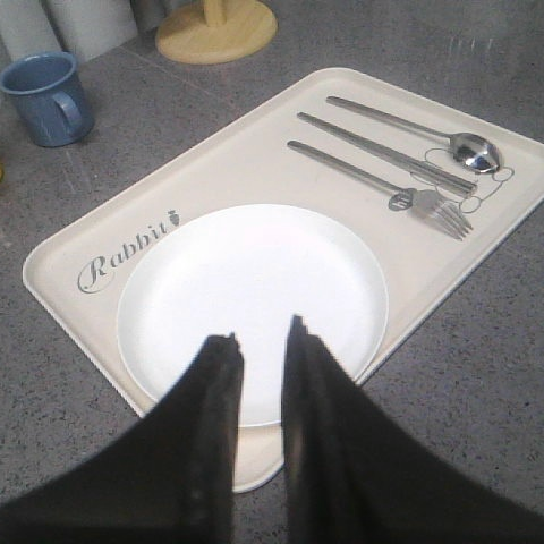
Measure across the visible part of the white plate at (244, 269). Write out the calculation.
Actual size ≈ 18.3 cm
Edges: (134, 379), (366, 246)
Size in pixels = √((366 − 134)² + (379 − 246)²) = 267 px
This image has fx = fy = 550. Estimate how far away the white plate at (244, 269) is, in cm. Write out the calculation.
Depth = focal length × actual size / size in pixels = 550 × 18.3 / 267 = 37.7 cm
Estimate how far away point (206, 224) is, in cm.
43.4
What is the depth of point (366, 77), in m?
0.563
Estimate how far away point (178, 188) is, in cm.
49.3
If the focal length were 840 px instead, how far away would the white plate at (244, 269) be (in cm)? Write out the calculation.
Depth = focal length × actual size / size in pixels = 840 × 18.3 / 267 = 57.6 cm
